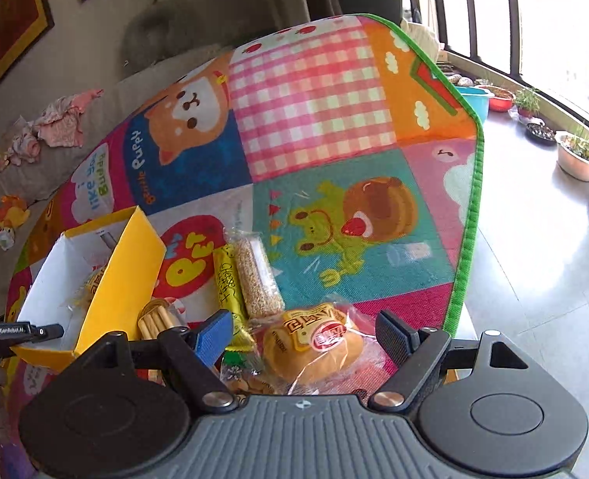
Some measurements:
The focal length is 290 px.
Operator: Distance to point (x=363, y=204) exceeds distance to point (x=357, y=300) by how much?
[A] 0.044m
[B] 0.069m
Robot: B
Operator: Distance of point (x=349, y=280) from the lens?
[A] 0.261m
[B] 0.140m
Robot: A
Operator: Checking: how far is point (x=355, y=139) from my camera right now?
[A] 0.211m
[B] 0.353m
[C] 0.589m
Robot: B
